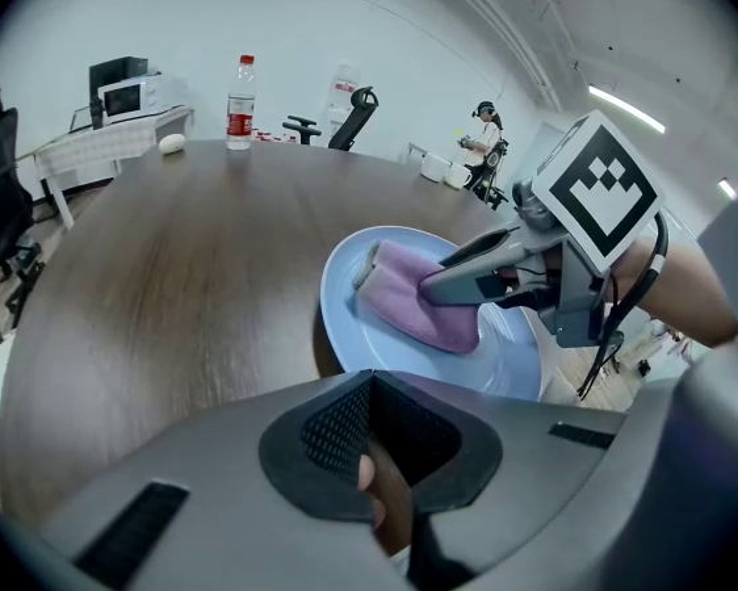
depth of pixel (297, 125)
=> 95.3 cm
i need the depth for pixel (527, 323)
=> 21.7 cm
What's the camera's distance to pixel (280, 305)?
=> 17.1 cm
Does pixel (524, 209) appear closer to the camera than pixel (310, 214) in this picture?
=> yes
